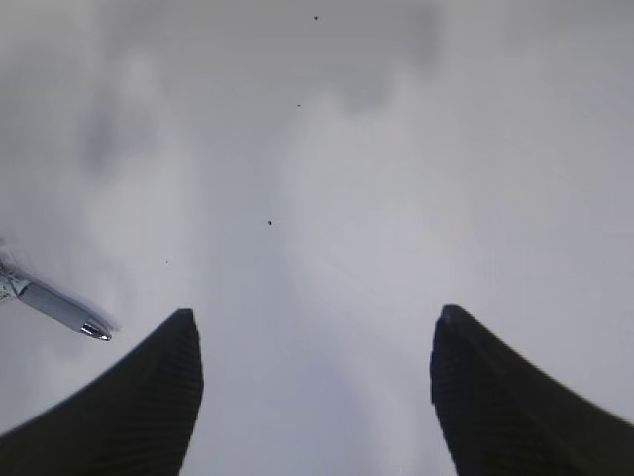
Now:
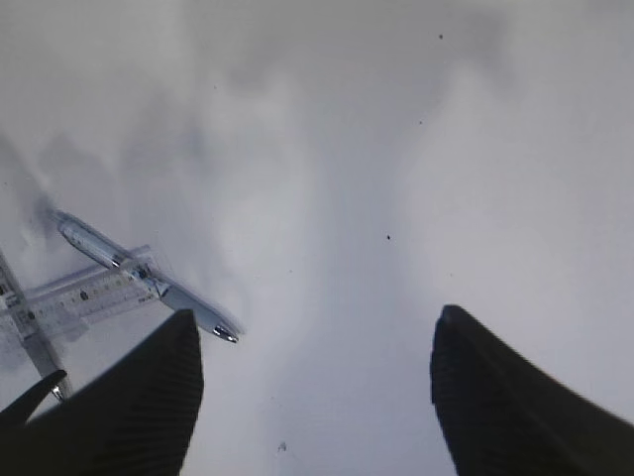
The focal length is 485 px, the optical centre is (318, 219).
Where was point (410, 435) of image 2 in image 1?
[297, 422]
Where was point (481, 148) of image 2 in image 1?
[359, 130]
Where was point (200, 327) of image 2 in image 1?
[66, 326]
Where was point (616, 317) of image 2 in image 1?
[485, 294]
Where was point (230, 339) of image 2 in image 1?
[103, 338]
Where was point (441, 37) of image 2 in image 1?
[316, 14]
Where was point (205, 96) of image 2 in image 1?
[61, 68]
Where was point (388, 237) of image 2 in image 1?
[270, 222]
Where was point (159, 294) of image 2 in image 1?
[17, 292]
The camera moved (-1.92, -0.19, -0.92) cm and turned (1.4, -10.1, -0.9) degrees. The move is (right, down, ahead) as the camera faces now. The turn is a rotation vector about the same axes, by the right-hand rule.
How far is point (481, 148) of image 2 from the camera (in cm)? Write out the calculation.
Same point in image 1: (359, 130)
Lens distortion: small
Without the rotation = (359, 130) rotated by (-1.4, 10.1, 0.9) degrees = (448, 141)
Disparity in x = 448 - 481 = -33 px
Pixels from centre = 448 - 318 = 130 px
Depth = (focal length * move right - pixels from centre * move ahead) / disparity = (485 * (-1.92) - 130 * (-0.92)) / (-33) = (-931.2 - (-119.6)) / (-33) = -811.6 / (-33) = 24.6 cm
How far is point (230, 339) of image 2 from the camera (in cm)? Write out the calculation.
Same point in image 1: (103, 338)
Lens distortion: small
Without the rotation = (103, 338) rotated by (-1.4, 10.1, 0.9) degrees = (196, 341)
Disparity in x = 196 - 230 = -34 px
Pixels from centre = 196 - 318 = -122 px
Depth = (focal length * move right - pixels from centre * move ahead) / disparity = (485 * (-1.92) - (-122) * (-0.92)) / (-34) = (-931.2 - 112.24) / (-34) = -1043.44 / (-34) = 30.7 cm
